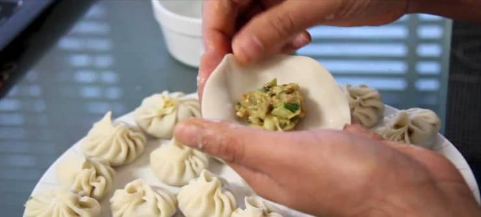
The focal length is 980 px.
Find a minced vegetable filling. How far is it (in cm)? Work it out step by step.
Pixel: (272, 106)
Endpoints: (235, 109), (302, 104)
Apparent size = √((302 - 235)² + (109 - 104)²) = 67 px
True size ≈ 3.9 cm
Distance from the camera = focal length × true size / apparent size = 980 × 3.9 / 67 = 57.0 cm
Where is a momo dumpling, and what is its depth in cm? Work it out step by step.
Pixel: (284, 72)
Endpoints: (205, 85), (346, 99)
Apparent size = √((346 - 205)² + (99 - 85)²) = 142 px
True size ≈ 8.6 cm
Distance from the camera = focal length × true size / apparent size = 980 × 8.6 / 142 = 59.4 cm
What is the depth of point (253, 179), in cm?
52.8
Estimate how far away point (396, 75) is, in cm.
75.7
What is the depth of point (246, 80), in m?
0.59
